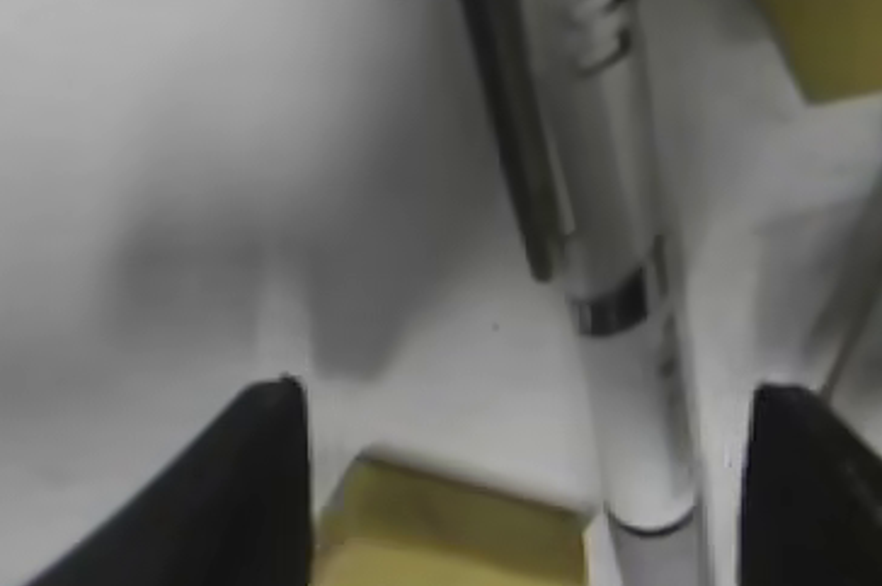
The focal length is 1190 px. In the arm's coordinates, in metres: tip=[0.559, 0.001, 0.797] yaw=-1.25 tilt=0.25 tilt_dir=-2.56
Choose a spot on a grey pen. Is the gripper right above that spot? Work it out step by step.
Grey pen: pixel (611, 269)
Where the gripper would land: (511, 333)
Offset right in the image ≈ 0.010 m
Offset up in the image ≈ 0.016 m
Image right, in the arm's axes = (cos(yaw), sin(yaw)) = (cos(-1.25), sin(-1.25)) = (0.315, -0.949)
Image up, in the arm's axes = (-sin(yaw), cos(yaw)) = (0.949, 0.315)
Move = offset right × image right + offset up × image up = 0.010 × (0.315, -0.949) + 0.016 × (0.949, 0.315) = (0.018, -0.004) m
Target = tip + move = (0.559, 0.001) + (0.018, -0.004) = (0.577, -0.003) m
Length of the move = √(0.018² + (-0.004)²) = 0.018 m
Lined up (within 0.02 m)? 0.018 < 0.02, so yes
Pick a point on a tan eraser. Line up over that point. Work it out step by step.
Tan eraser: pixel (444, 565)
Where the gripper would land: (511, 333)
Offset right in the image ≈ -0.009 m
Offset up in the image ≈ -0.029 m
Image right, in the arm's axes = (cos(yaw), sin(yaw)) = (cos(-1.25), sin(-1.25)) = (0.315, -0.949)
Image up, in the arm's axes = (-sin(yaw), cos(yaw)) = (0.949, 0.315)
Move = offset right × image right + offset up × image up = -0.009 × (0.315, -0.949) + (-0.029) × (0.949, 0.315) = (-0.030, -0.001) m
Target = tip + move = (0.559, 0.001) + (-0.030, -0.001) = (0.529, 0.000) m
Length of the move = √((-0.030)² + (-0.001)²) = 0.030 m
Lined up already (within 0.02 m)? 0.030 ≥ 0.02, so no
